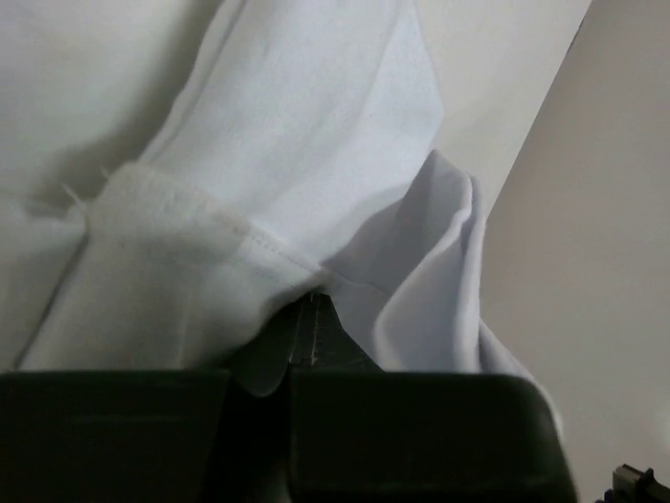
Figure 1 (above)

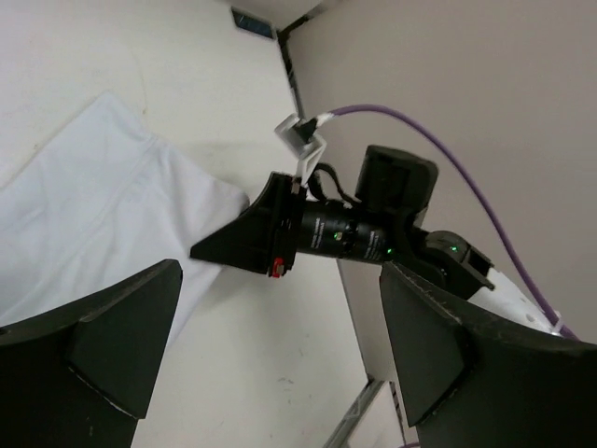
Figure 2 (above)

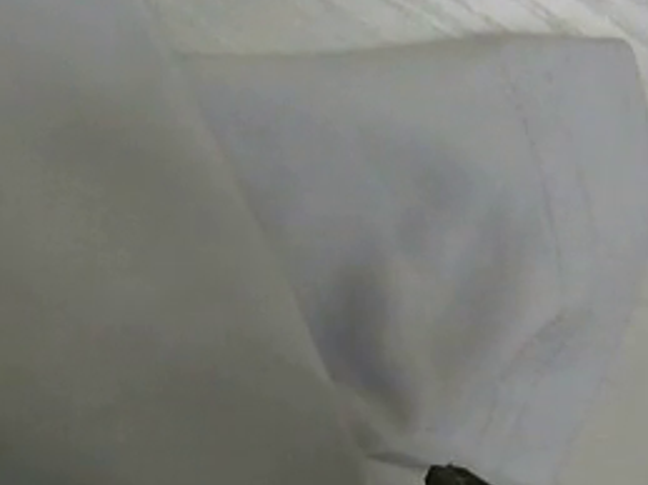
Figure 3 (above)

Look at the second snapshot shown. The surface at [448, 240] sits thirty-five centimetres from the camera.
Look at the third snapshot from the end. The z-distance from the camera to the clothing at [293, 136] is eleven centimetres.
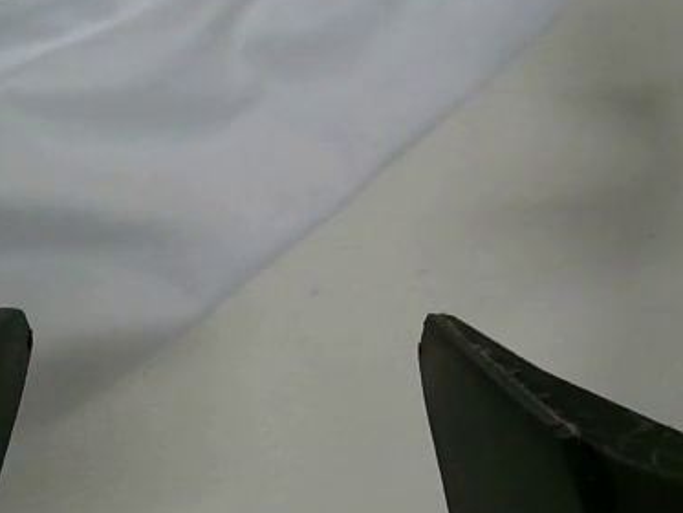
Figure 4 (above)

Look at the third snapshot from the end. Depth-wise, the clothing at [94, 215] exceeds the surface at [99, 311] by twenty-five centimetres.
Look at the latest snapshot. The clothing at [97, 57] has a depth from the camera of twenty-three centimetres.
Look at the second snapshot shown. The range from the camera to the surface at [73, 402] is eight centimetres.
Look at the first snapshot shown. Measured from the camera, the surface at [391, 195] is sixteen centimetres away.
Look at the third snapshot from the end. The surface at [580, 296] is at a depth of fifty-five centimetres.
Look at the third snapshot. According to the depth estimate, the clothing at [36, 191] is eighteen centimetres from the camera.
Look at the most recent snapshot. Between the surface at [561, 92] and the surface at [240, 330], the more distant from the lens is the surface at [561, 92].
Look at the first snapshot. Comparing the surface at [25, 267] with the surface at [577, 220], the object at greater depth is the surface at [577, 220].
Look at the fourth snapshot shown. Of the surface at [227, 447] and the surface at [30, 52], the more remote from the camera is the surface at [227, 447].
